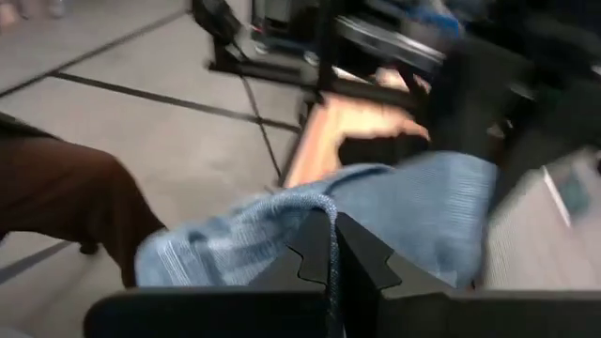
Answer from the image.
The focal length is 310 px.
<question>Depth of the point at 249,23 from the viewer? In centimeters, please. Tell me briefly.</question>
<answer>From where the picture was taken, the point at 249,23 is about 252.0 cm away.</answer>
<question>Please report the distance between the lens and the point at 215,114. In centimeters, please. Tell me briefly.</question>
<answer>The distance from the camera to the point at 215,114 is 186.1 cm.</answer>
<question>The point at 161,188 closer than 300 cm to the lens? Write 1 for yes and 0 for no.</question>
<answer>1</answer>
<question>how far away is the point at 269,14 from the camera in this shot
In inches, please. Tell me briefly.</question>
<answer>The distance from the camera to the point at 269,14 is 97.6 in.</answer>
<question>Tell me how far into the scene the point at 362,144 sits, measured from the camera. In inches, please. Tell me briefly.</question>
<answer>The camera is separated from the point at 362,144 by 20.9 in.</answer>
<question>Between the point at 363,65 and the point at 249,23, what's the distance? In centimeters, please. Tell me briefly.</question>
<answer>The straight-line distance between the point at 363,65 and the point at 249,23 is 266.5 cm.</answer>
